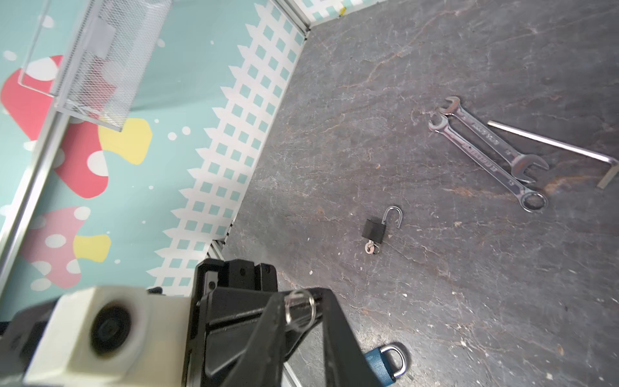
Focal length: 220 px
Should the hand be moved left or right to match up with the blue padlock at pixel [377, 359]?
right
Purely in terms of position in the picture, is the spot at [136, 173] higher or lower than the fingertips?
Higher.
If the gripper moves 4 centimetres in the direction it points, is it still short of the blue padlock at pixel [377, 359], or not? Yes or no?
Yes.
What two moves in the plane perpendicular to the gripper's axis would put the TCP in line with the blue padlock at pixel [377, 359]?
Right by 9.8 centimetres, then down by 23.3 centimetres.
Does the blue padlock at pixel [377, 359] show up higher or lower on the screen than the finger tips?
Lower.
